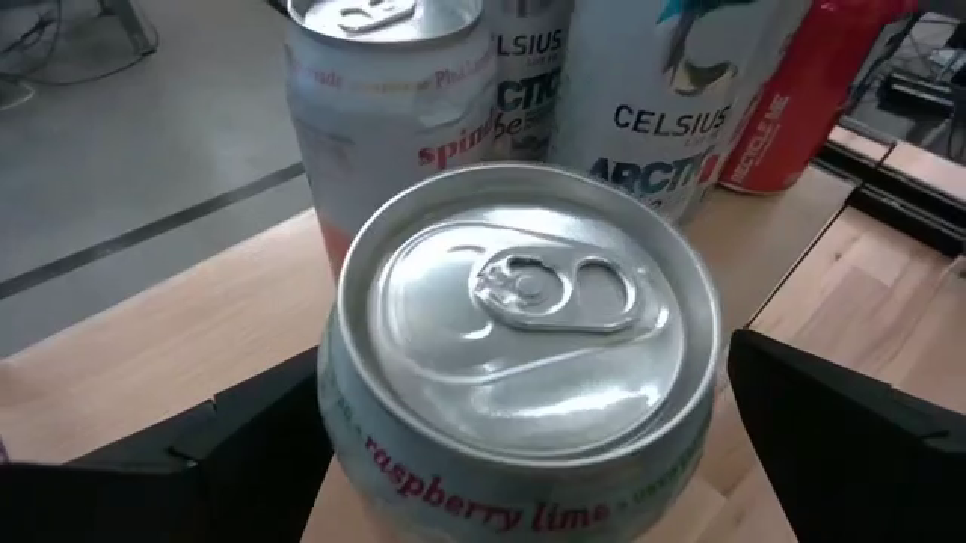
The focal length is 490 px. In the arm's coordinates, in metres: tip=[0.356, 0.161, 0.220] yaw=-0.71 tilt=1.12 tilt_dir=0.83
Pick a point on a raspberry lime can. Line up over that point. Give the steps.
Raspberry lime can: at (519, 370)
Spot straight below the gripper: (531, 360)
Offset right in the picture ≈ -0.007 m
Offset up in the picture ≈ -0.022 m
Picture right, in the arm's axes = (cos(yaw), sin(yaw)) = (cos(-0.71), sin(-0.71)) = (0.758, -0.652)
Picture up, in the arm's axes = (-sin(yaw), cos(yaw)) = (0.652, 0.758)
Move = offset right × picture right + offset up × picture up = -0.007 × (0.758, -0.652) + (-0.022) × (0.652, 0.758) = (-0.020, -0.012) m
New position = tip + move = (0.356, 0.161) + (-0.020, -0.012) = (0.336, 0.149) m
Length of the move = √((-0.020)² + (-0.012)²) = 0.023 m
Lined up before moving (within 0.02 m)? 0.023 ≥ 0.02, so no
